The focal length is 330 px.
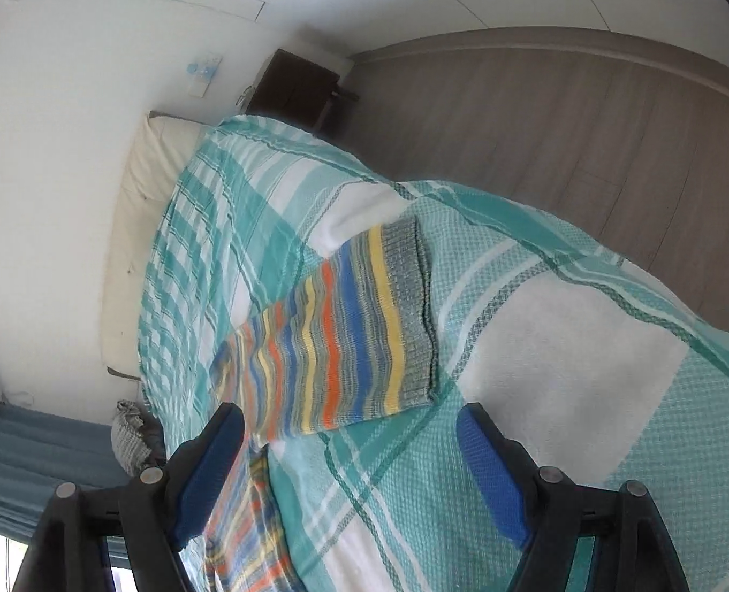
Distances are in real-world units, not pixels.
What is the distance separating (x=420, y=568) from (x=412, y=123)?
1157 millimetres

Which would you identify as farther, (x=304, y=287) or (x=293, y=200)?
(x=293, y=200)

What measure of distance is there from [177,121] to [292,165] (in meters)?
1.377

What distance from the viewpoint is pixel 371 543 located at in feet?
0.471

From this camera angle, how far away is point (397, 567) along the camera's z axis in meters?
0.124

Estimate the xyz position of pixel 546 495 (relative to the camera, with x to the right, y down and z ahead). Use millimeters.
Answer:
(45, 47, 60)

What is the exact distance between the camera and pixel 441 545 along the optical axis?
0.361ft

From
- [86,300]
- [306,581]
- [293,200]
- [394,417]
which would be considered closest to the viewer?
[394,417]

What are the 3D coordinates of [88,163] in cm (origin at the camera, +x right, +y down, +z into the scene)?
(-146.4, -75.9, 119.9)

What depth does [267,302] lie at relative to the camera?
1.033ft

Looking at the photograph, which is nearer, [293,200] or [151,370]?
[293,200]

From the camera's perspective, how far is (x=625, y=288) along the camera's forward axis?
0.312ft

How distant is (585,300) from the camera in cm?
10.2

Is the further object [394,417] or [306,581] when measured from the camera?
[306,581]

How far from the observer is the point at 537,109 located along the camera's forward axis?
627 millimetres

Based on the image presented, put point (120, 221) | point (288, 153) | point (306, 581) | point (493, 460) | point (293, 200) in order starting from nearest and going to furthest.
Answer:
point (493, 460) → point (306, 581) → point (293, 200) → point (288, 153) → point (120, 221)

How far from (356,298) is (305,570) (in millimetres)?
219

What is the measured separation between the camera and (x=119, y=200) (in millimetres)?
1287

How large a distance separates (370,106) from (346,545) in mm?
1469

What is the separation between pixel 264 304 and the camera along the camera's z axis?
321 mm

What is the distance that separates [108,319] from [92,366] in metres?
0.625

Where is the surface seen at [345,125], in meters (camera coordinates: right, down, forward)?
(-0.080, -0.800, 1.400)

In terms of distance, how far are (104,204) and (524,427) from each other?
79.80 inches
